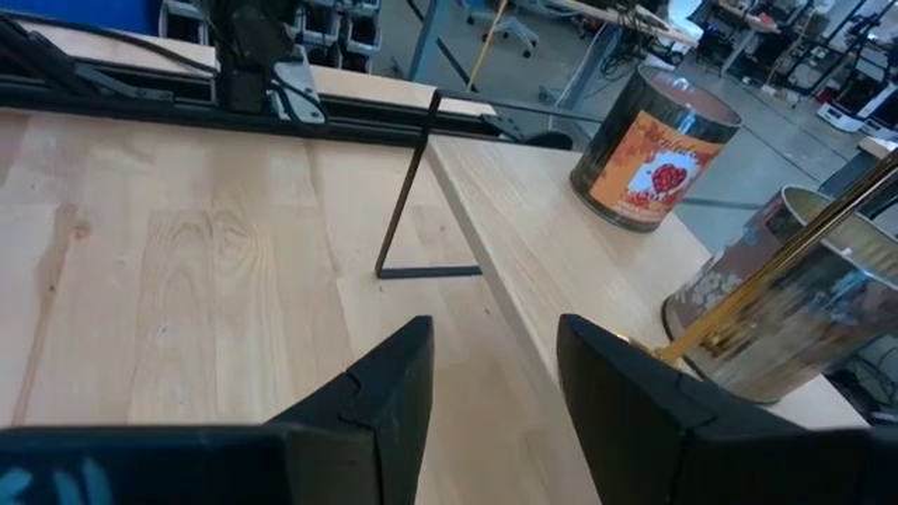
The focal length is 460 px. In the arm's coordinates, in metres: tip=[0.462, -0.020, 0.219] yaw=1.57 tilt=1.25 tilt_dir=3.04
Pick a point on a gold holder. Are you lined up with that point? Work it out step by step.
Gold holder: at (846, 204)
Going straight down, the gripper lands: below the picture
Error right in the picture ≈ 0.108 m
Error up in the picture ≈ 0.048 m
Picture right, in the arm's axes = (cos(yaw), sin(yaw)) = (cos(1.57), sin(1.57)) = (0.001, 1.000)
Picture up, in the arm's axes = (-sin(yaw), cos(yaw)) = (-1.000, 0.001)
Move = error right · picture right + error up · picture up = 0.108 · (0.001, 1.000) + 0.048 · (-1.000, 0.001) = (-0.048, 0.108) m
Goal = tip + move = (0.462, -0.020) + (-0.048, 0.108) = (0.414, 0.088) m
Distance to move = √((-0.048)² + 0.108²) = 0.118 m
Lined up (within 0.02 m)? 0.118 ≥ 0.02, so no
